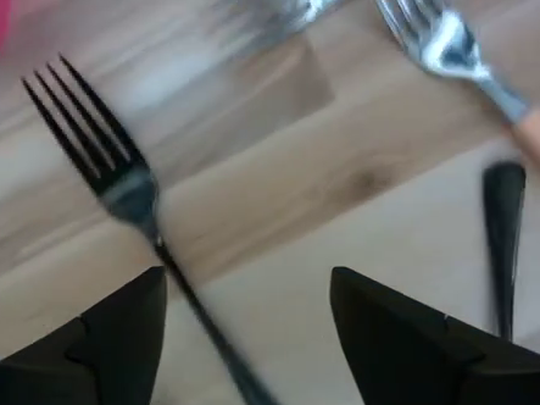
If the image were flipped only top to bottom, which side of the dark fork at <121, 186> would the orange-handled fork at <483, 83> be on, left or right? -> right
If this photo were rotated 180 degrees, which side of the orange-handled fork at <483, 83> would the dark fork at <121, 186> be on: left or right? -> right
